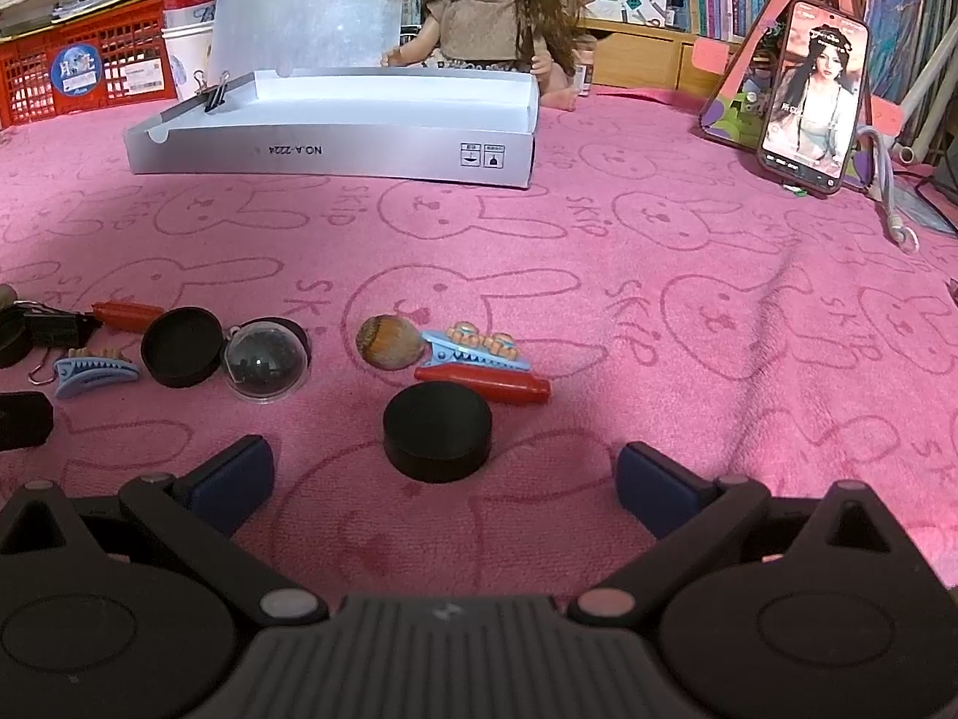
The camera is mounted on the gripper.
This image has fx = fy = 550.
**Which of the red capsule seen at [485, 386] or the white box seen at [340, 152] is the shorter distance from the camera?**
red capsule

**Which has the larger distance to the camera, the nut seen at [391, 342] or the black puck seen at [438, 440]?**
nut

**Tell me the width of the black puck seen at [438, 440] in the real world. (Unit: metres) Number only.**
0.032

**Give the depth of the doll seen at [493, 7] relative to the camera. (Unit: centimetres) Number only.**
50.7

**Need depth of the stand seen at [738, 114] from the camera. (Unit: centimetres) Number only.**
44.0

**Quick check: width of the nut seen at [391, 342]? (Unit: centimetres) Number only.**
2.2

